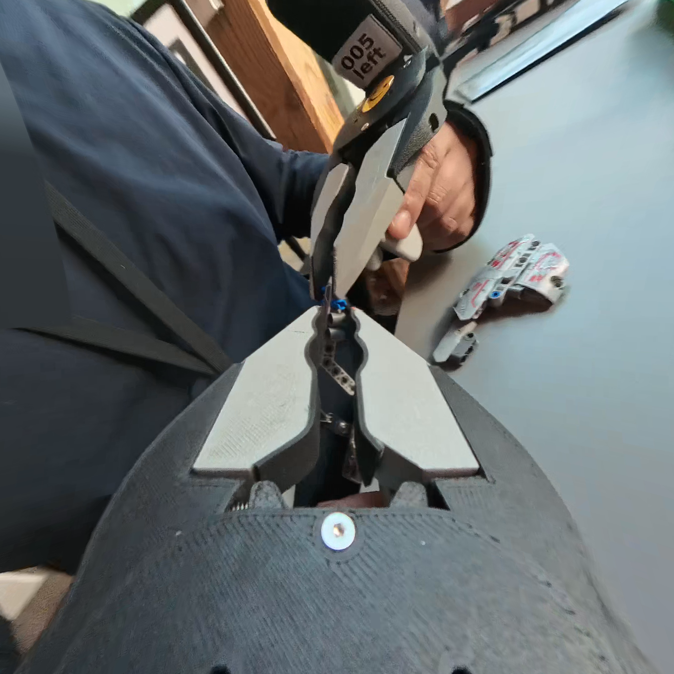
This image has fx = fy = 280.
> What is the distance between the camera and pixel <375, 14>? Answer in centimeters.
15.7 cm
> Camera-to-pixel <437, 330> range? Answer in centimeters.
21.2 cm
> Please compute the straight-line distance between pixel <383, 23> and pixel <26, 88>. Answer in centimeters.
22.5 cm
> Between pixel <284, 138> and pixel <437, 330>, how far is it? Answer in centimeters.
91.6 cm
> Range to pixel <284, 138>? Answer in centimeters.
86.3 cm
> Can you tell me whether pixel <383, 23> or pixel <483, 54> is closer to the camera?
pixel <383, 23>
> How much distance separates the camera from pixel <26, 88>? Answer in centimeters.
17.9 cm
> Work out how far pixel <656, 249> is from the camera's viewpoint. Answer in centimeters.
16.5 cm
